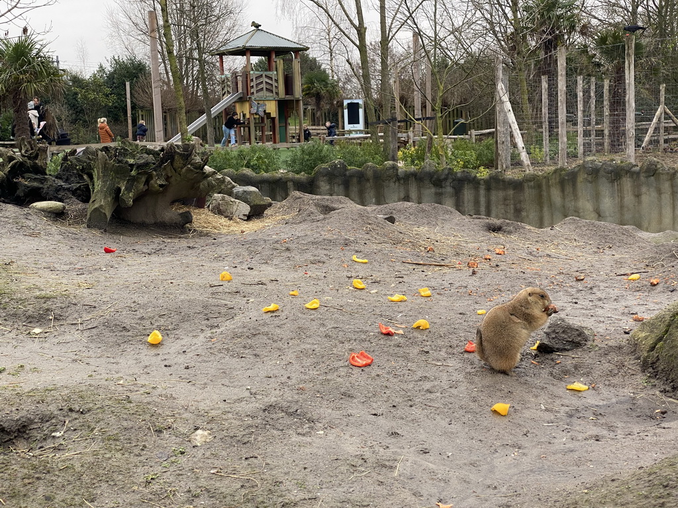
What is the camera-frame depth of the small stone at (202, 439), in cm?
327.9
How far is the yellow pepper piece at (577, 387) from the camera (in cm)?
422.3
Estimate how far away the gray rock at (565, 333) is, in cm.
477.0
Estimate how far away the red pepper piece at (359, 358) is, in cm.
441.8
